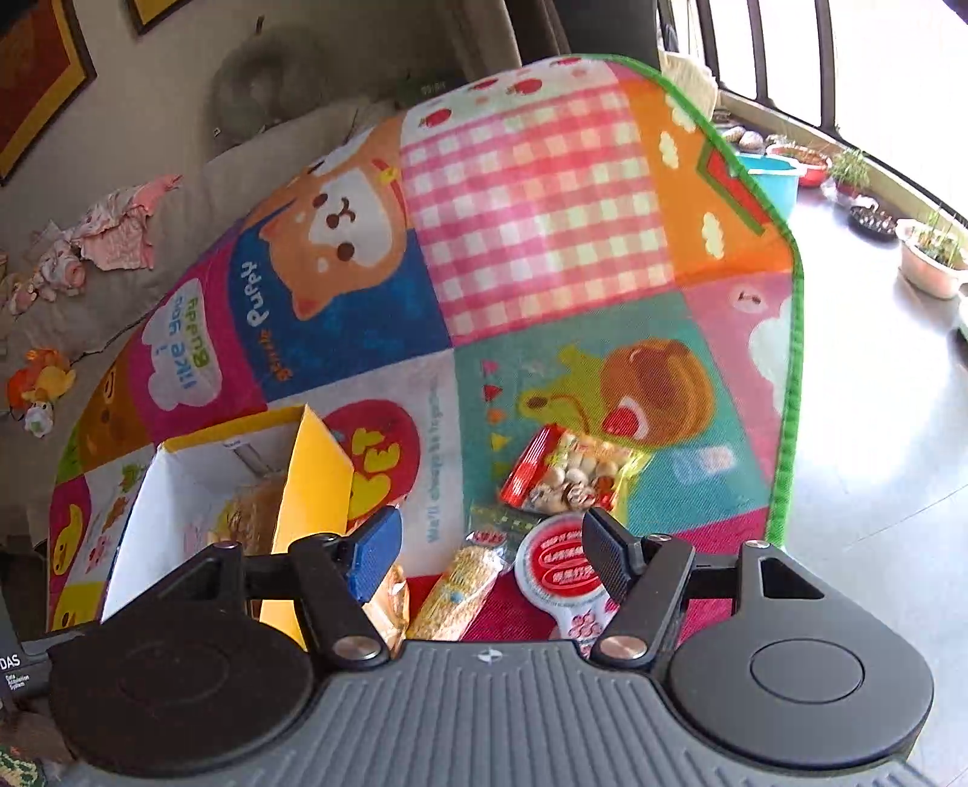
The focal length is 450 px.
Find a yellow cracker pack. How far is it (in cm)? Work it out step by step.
Position in the image: (463, 590)
Opposite edges: (440, 576), (483, 604)
Size in pixels = sqrt((483 - 440)**2 + (604 - 576)**2) = 51 px
Actual size ~ 2.8 cm
Depth = focal length * actual size / size in pixels = 450 * 2.8 / 51 = 24.7 cm
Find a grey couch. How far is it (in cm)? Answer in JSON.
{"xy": [182, 200], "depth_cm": 83.2}
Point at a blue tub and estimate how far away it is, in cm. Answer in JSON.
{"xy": [768, 179], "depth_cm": 73.3}
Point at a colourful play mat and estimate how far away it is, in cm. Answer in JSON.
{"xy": [538, 212], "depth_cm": 33.4}
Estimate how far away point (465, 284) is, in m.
0.360
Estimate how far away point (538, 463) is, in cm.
28.4
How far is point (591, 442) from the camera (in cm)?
28.5
